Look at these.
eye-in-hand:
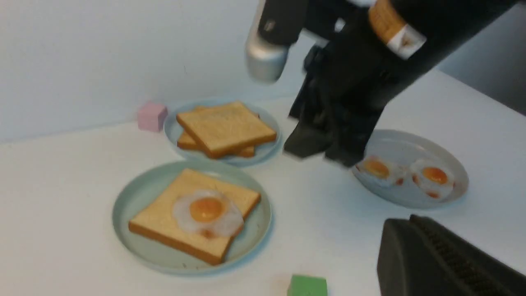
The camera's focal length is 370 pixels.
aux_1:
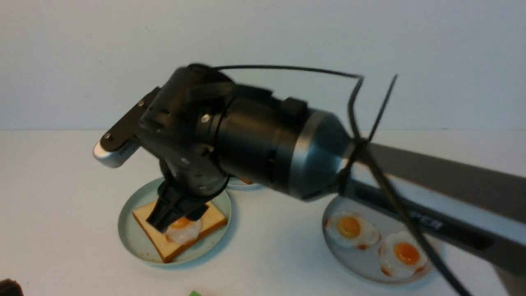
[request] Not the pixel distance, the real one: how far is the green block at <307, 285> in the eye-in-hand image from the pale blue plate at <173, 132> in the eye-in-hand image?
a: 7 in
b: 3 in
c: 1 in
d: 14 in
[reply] d
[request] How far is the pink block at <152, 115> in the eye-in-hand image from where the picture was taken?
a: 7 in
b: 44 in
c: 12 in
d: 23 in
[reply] d
